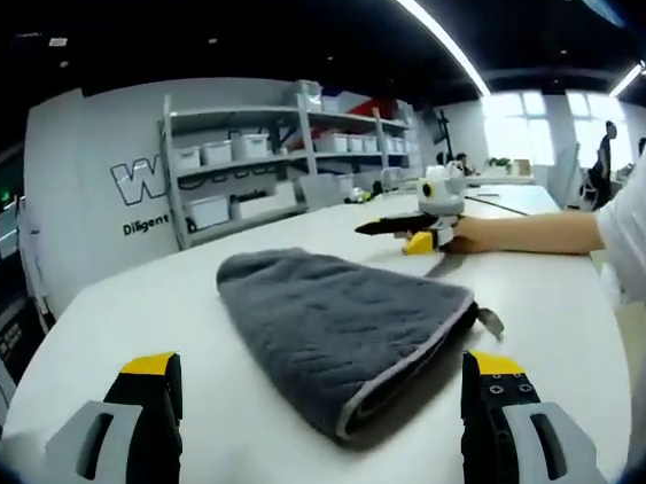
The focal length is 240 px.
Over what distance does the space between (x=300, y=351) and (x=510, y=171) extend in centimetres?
456.8

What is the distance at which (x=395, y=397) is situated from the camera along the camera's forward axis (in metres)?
0.14

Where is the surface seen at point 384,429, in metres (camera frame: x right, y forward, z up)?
(0.039, 0.115, -0.117)

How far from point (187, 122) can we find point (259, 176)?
1214 millimetres

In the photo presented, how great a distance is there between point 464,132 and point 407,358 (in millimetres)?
6338

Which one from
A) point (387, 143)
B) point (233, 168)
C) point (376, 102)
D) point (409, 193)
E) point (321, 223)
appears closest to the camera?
point (321, 223)

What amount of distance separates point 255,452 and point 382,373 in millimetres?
98

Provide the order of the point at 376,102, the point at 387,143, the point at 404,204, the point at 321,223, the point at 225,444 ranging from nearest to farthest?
1. the point at 225,444
2. the point at 321,223
3. the point at 404,204
4. the point at 387,143
5. the point at 376,102

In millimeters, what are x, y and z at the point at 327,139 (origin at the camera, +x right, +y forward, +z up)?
(63, 3052, 1372)

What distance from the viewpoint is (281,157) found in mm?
2475

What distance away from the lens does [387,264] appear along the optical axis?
39.4 cm

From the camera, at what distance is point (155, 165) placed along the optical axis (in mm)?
2069

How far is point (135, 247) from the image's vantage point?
1.98m

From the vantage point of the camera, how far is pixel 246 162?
2170mm

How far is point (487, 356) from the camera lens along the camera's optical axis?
0.09 meters

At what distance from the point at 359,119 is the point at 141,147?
2.99m

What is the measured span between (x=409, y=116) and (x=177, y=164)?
15.720 ft

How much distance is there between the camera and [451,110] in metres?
4.83

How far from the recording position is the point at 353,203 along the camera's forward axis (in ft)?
4.62

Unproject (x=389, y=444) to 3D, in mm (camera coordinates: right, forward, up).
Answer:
(40, 103, -120)

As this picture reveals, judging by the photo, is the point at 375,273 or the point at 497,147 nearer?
the point at 375,273

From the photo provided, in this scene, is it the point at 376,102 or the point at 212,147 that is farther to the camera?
the point at 376,102

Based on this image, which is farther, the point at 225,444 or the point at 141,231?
the point at 141,231
